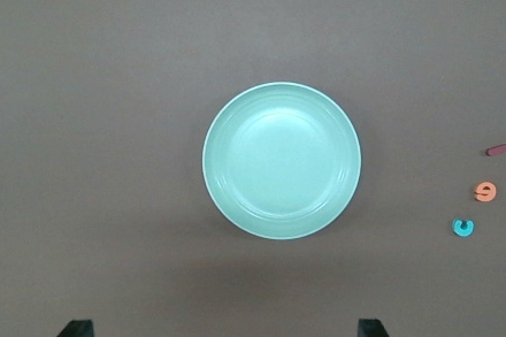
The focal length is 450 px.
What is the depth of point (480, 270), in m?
0.588
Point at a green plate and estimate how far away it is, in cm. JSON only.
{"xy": [281, 148], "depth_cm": 57.1}
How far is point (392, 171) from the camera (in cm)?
57.9
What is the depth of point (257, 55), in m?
0.568
